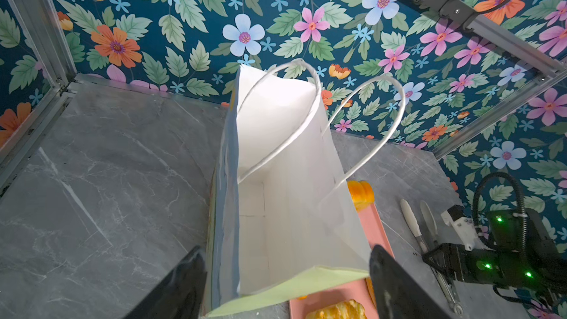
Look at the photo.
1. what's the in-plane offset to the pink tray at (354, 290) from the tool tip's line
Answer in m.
0.130 to the right and 0.354 down
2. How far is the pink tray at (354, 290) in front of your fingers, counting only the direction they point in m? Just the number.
0.184
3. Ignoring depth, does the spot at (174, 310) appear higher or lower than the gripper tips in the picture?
lower
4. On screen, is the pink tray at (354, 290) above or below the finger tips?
below
